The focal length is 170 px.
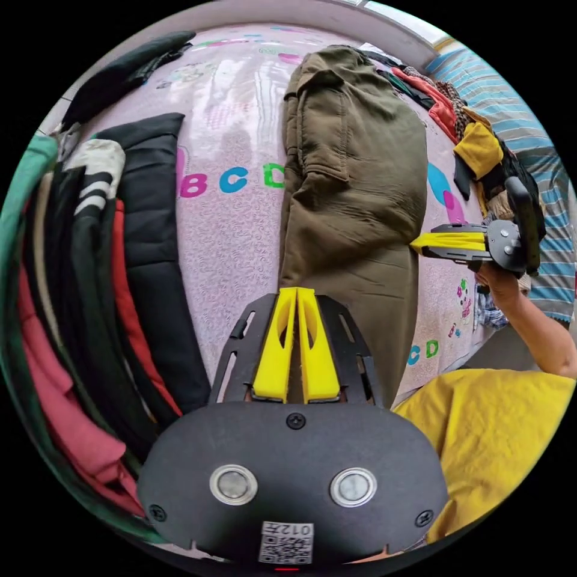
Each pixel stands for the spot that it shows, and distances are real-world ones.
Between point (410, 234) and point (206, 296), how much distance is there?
12.46 inches

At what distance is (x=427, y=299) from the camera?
29.3 centimetres

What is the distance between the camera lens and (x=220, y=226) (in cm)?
19.9

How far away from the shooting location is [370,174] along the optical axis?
0.201 metres

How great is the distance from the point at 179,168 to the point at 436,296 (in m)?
0.553

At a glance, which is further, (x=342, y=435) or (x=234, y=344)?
(x=234, y=344)

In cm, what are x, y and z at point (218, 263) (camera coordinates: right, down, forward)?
(-9.4, -4.0, 20.4)

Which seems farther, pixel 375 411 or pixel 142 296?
pixel 142 296

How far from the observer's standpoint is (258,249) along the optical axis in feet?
0.675

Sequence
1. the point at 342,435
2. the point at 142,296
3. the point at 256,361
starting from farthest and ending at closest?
the point at 142,296
the point at 256,361
the point at 342,435

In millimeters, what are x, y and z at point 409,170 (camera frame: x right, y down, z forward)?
(198, -206, 194)

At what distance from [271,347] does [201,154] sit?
0.957ft

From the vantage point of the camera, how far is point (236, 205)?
7.80 inches

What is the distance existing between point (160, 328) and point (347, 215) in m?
0.288

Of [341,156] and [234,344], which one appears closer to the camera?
[234,344]

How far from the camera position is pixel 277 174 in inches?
7.84

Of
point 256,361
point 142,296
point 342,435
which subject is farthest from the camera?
point 142,296

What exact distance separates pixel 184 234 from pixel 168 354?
0.163 metres

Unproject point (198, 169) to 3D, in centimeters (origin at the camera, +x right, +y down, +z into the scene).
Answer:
(-13.9, -18.4, 18.6)

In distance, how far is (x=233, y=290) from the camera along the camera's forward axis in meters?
0.207

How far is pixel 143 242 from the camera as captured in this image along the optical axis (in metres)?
0.154

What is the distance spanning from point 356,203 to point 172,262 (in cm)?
25.3

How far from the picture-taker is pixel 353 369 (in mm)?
69
